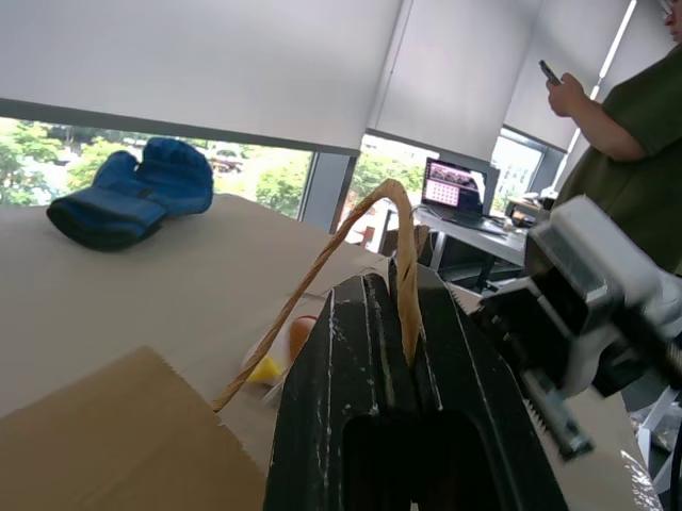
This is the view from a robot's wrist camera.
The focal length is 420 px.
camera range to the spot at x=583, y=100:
36.2 inches
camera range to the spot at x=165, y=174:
28.3 inches
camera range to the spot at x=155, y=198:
24.5 inches
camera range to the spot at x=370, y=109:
45.6 inches
